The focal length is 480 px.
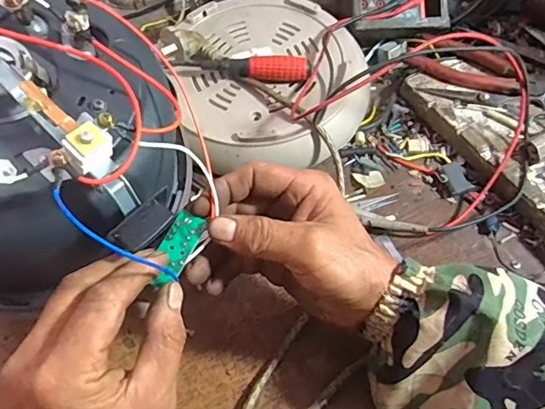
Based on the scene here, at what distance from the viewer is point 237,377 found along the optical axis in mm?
354

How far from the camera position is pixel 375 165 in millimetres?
470

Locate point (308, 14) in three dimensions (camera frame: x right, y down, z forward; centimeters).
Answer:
(3.8, -20.0, 51.0)

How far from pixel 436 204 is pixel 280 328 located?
18.8cm

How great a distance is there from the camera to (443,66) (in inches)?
19.54

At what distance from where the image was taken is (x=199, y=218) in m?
0.302

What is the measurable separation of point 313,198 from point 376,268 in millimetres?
58

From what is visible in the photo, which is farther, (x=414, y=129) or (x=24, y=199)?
(x=414, y=129)

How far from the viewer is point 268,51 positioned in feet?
1.600

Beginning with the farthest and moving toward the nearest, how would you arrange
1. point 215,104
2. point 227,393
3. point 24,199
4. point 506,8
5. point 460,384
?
point 506,8 > point 215,104 > point 227,393 > point 460,384 > point 24,199

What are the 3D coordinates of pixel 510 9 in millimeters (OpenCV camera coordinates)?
(290, -237, 581)

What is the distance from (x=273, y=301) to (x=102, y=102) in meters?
0.198

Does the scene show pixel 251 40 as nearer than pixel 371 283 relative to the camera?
No

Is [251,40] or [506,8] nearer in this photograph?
[251,40]

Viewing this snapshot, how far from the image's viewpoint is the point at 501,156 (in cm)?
43.8

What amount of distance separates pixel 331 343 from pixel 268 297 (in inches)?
2.38

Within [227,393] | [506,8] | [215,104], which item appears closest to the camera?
[227,393]

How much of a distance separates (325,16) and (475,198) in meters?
0.242

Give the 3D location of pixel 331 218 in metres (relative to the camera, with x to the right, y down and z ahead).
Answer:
(0.037, 0.009, 0.296)

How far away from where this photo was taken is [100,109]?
0.925 ft

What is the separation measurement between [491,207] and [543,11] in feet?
0.895

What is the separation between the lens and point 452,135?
467mm

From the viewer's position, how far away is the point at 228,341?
0.371 metres
